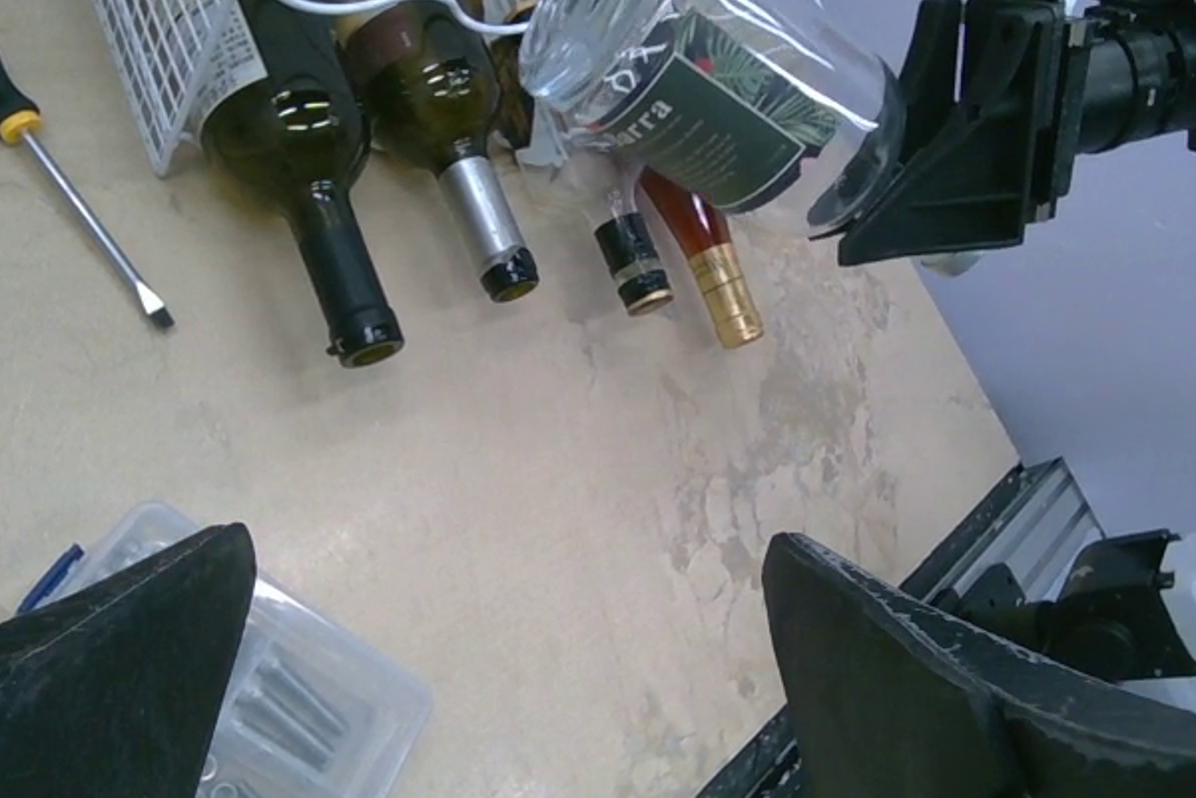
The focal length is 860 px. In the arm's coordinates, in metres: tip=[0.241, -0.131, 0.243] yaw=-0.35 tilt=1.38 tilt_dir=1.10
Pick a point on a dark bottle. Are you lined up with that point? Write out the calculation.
Dark bottle: at (282, 134)
Going straight down, the gripper lands at: (189, 720)
Offset right in the picture: about -0.024 m, ignoring height (the point only appears right of the landing spot because of the viewpoint)
Offset up in the picture: about 0.222 m
Picture right, in the arm's axes = (cos(yaw), sin(yaw)) = (cos(-0.35), sin(-0.35)) = (0.939, -0.343)
Picture up, in the arm's axes = (-sin(yaw), cos(yaw)) = (0.343, 0.939)
Move = offset right * picture right + offset up * picture up = -0.024 * (0.939, -0.343) + 0.222 * (0.343, 0.939) = (0.054, 0.217) m
Target = tip + move = (0.241, -0.131) + (0.054, 0.217) = (0.295, 0.086) m
Distance to move = sqrt(0.054^2 + 0.217^2) = 0.224 m
Lined up (within 0.02 m)? 0.224 >= 0.02, so no
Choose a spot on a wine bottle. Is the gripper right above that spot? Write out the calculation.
Wine bottle: at (423, 78)
Going straight down, the gripper lands at: (189, 720)
Offset right in the picture: about 0.037 m
Offset up in the picture: about 0.296 m
Picture right, in the arm's axes = (cos(yaw), sin(yaw)) = (cos(-0.35), sin(-0.35)) = (0.939, -0.343)
Picture up, in the arm's axes = (-sin(yaw), cos(yaw)) = (0.343, 0.939)
Move = offset right * picture right + offset up * picture up = 0.037 * (0.939, -0.343) + 0.296 * (0.343, 0.939) = (0.136, 0.265) m
Target = tip + move = (0.241, -0.131) + (0.136, 0.265) = (0.377, 0.134) m
Distance to move = sqrt(0.136^2 + 0.265^2) = 0.298 m
Lined up (within 0.02 m)? 0.298 >= 0.02, so no
